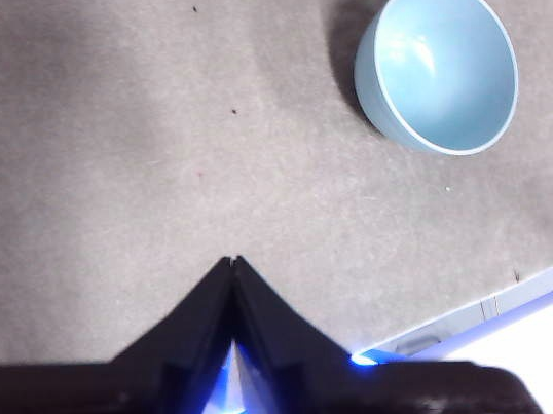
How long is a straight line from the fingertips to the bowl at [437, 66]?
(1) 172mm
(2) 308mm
2
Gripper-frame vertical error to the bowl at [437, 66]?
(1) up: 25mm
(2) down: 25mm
1
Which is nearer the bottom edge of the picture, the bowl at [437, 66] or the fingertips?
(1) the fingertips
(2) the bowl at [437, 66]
1
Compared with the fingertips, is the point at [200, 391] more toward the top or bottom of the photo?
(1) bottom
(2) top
1
